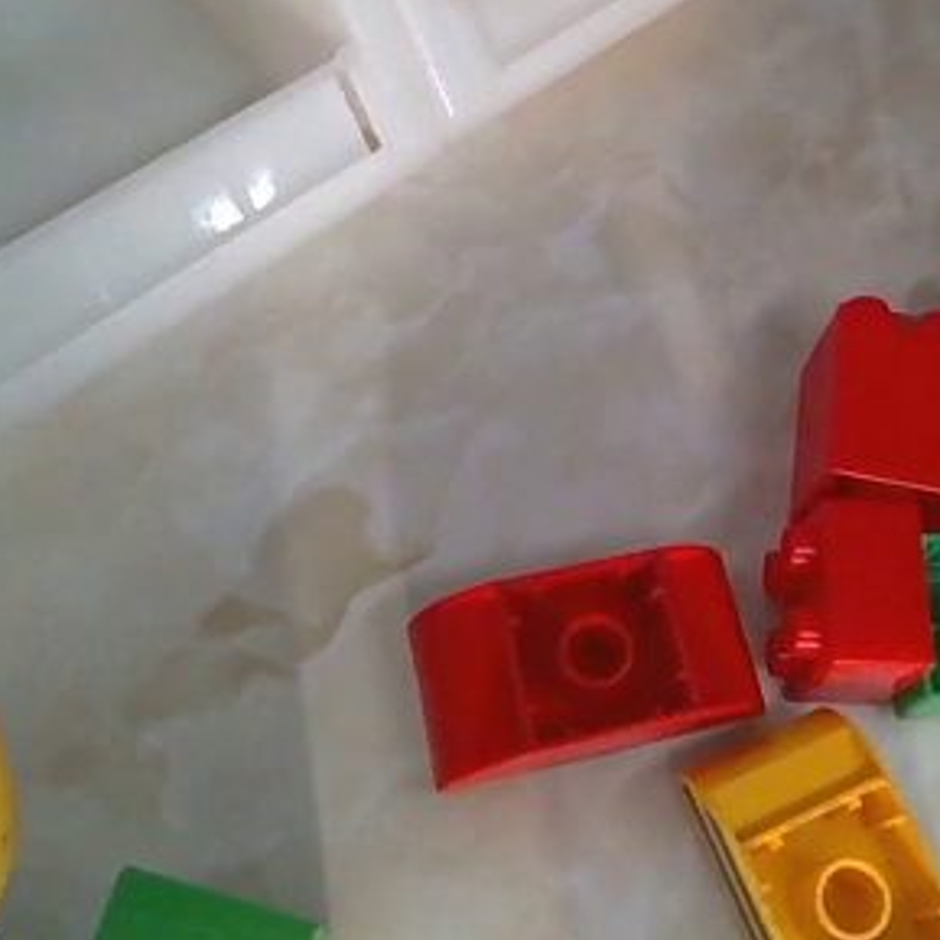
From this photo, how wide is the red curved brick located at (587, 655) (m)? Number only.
0.034
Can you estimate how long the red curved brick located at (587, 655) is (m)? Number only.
0.060
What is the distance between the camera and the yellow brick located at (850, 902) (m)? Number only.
0.217
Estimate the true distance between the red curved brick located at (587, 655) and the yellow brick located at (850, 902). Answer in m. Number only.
0.061
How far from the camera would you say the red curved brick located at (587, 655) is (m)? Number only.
0.232
